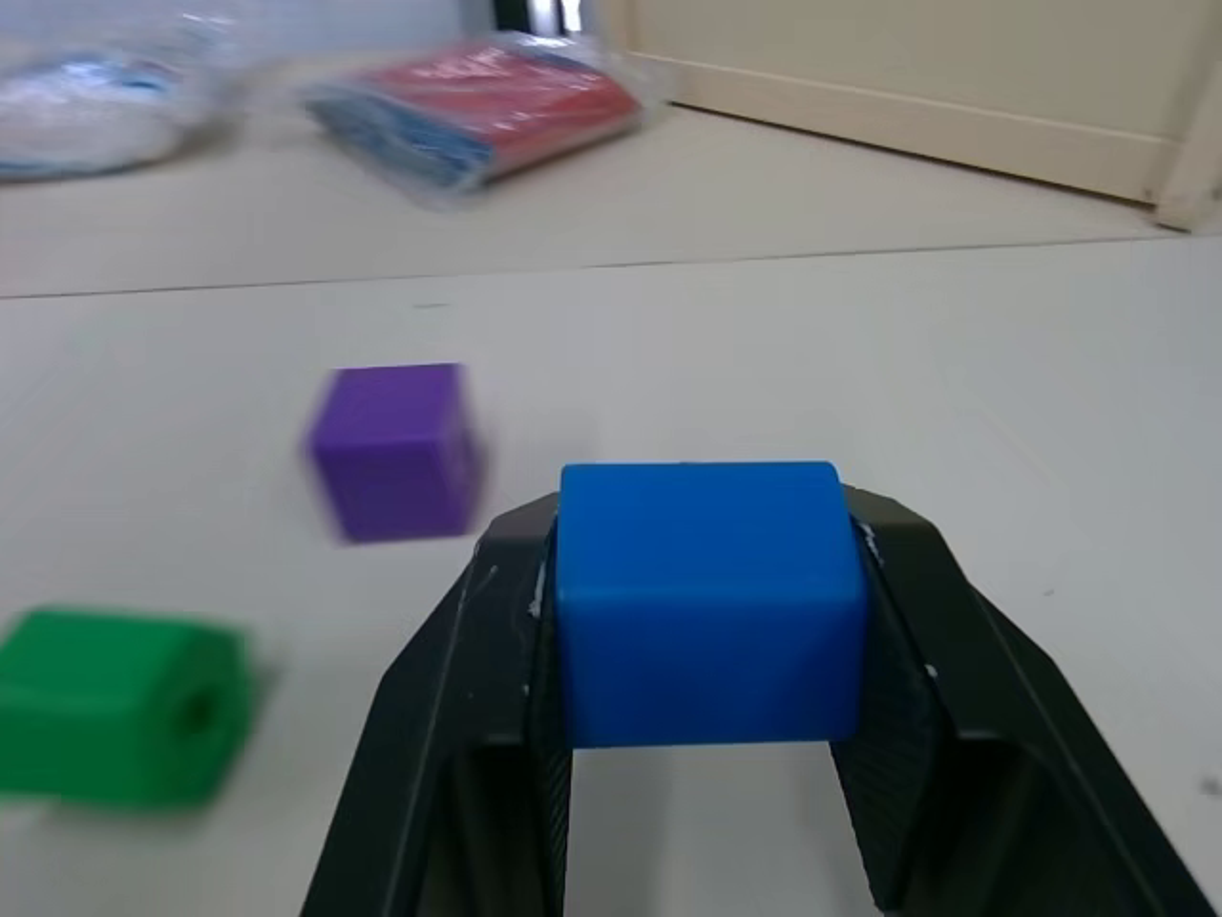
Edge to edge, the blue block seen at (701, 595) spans 2.8 cm.
